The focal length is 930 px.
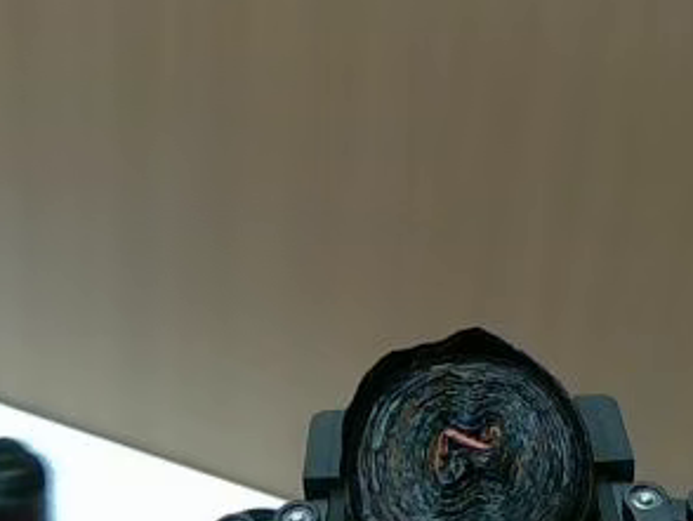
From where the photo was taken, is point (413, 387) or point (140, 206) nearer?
point (413, 387)

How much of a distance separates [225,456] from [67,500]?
99mm

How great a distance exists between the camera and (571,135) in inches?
18.28

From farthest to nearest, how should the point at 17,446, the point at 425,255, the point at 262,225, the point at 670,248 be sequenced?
1. the point at 262,225
2. the point at 425,255
3. the point at 670,248
4. the point at 17,446

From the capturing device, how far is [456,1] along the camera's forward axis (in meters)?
0.461

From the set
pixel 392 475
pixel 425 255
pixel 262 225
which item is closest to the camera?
pixel 392 475

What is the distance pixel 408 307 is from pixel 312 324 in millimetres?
65

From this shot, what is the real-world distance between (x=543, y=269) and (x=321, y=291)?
0.448 ft

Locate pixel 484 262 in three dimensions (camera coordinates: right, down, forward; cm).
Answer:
(7.7, 0.1, 51.3)

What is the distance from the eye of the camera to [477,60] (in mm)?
469

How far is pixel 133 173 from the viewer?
585mm

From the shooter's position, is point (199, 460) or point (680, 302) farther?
point (199, 460)

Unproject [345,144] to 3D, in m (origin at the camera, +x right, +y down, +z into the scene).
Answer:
(0.000, -0.065, 0.519)

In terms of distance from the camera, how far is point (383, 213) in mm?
526

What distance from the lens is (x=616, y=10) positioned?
1.412 ft

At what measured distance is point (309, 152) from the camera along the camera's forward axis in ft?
1.737

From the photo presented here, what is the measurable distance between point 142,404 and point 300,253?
17.6cm

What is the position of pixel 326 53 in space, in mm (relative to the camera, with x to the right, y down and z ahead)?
(-11, -113, 501)

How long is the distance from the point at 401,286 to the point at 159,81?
187mm

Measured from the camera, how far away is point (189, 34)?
1.743 ft

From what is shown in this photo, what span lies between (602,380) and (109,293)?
0.320m

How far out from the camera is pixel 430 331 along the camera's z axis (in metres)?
0.546

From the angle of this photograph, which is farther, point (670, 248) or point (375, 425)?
point (670, 248)
